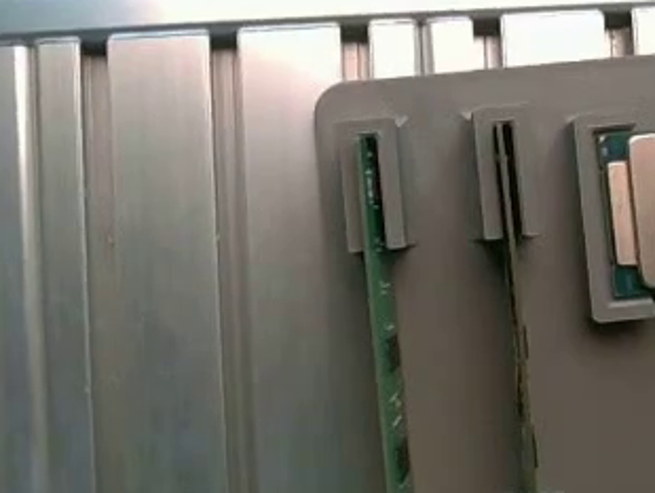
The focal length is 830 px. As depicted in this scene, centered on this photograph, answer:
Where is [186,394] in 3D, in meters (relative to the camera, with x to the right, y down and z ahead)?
(-0.041, 0.044, 0.259)

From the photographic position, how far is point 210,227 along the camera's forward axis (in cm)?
25.8

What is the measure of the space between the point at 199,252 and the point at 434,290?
2.84 inches

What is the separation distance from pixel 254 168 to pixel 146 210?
1.39 inches

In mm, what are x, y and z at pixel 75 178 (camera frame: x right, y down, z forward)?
(-76, -21, 264)

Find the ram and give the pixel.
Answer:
[381,348]

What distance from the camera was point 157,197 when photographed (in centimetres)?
26.0

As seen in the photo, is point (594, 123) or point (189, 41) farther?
point (189, 41)

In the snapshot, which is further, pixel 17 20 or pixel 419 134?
pixel 17 20

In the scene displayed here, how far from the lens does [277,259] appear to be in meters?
0.254

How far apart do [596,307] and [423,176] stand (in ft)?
0.203

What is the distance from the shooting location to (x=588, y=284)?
0.767ft

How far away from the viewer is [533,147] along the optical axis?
0.234 m

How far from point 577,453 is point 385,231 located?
8.6cm

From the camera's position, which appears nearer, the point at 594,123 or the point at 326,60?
the point at 594,123

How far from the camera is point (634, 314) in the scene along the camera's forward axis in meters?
0.222

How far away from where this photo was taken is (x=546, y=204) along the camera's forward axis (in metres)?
0.235

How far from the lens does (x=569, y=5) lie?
243 millimetres
